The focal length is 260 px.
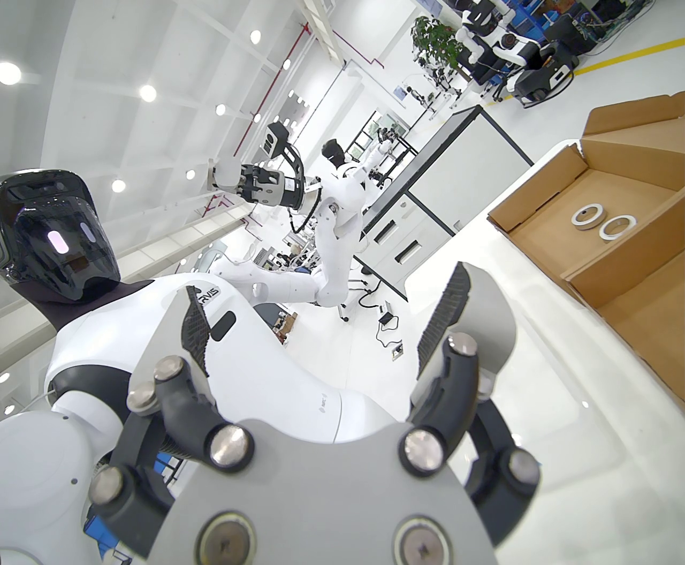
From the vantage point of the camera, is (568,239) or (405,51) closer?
(568,239)

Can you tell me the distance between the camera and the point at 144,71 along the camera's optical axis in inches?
122.07

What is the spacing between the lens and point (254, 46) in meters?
4.175

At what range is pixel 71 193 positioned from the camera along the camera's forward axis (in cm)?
40.3

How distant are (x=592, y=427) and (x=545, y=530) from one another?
0.385 ft

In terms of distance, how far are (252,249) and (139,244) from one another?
82.91 inches

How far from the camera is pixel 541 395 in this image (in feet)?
1.045

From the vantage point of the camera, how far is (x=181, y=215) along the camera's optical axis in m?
5.441

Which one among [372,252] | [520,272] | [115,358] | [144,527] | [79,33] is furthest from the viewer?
[79,33]

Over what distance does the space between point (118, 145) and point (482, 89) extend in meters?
5.065

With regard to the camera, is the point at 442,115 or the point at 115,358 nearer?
the point at 115,358

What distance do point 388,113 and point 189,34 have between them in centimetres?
357.6

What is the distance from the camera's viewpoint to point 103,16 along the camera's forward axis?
7.632ft

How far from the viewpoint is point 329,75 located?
521.5 cm

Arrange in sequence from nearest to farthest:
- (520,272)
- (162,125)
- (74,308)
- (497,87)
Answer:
(74,308), (520,272), (497,87), (162,125)

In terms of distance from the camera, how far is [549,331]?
36.5cm

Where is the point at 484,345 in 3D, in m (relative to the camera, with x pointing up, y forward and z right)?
(-0.022, 0.075, 0.046)

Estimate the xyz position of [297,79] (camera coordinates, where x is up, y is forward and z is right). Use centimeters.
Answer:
(410.2, 535.9, -69.3)

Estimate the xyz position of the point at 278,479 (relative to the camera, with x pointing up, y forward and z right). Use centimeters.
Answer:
(-4.4, 5.3, -1.1)

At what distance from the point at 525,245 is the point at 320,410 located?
53.0 centimetres

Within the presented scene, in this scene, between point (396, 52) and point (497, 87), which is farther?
point (396, 52)

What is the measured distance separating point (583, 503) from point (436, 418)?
0.331 m

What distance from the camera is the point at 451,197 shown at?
3.260ft
